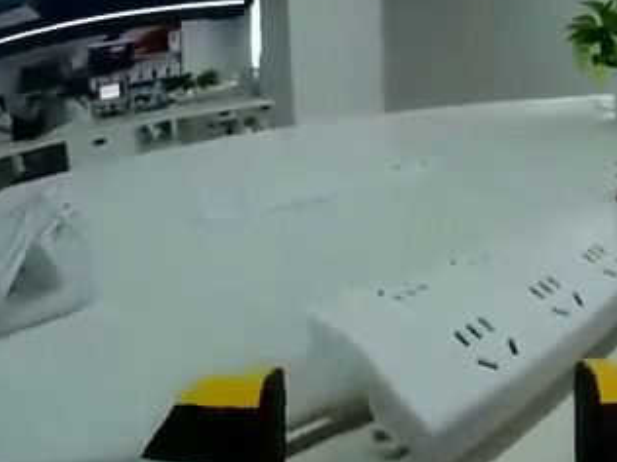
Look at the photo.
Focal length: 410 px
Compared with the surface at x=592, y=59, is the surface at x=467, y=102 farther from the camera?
yes
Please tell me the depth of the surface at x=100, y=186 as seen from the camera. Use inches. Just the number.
23.0
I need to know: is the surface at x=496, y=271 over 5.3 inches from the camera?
yes
